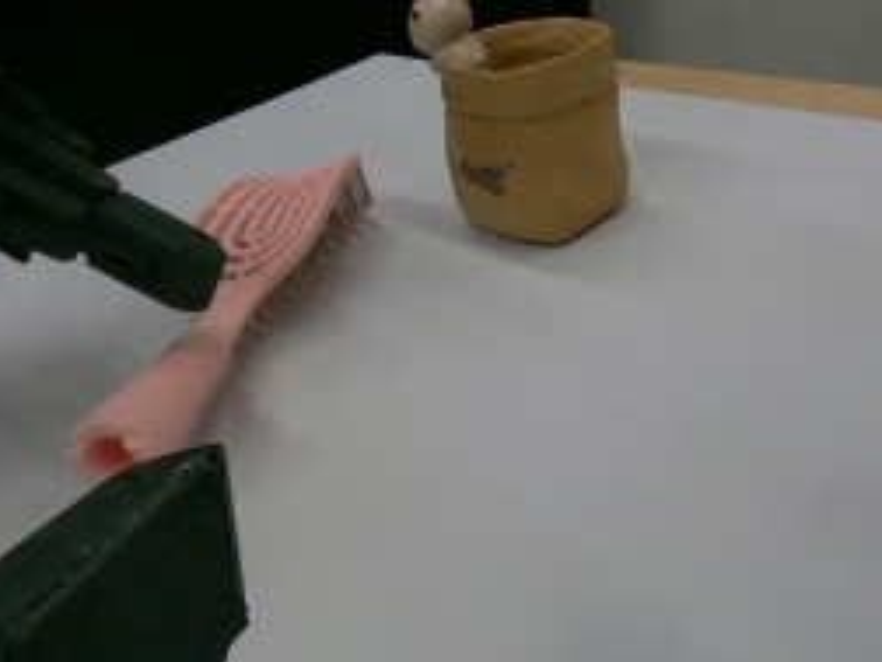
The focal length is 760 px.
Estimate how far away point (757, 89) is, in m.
0.469
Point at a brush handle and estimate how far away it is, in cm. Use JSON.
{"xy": [138, 429], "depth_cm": 23.8}
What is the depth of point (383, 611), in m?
0.202
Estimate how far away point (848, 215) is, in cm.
31.5
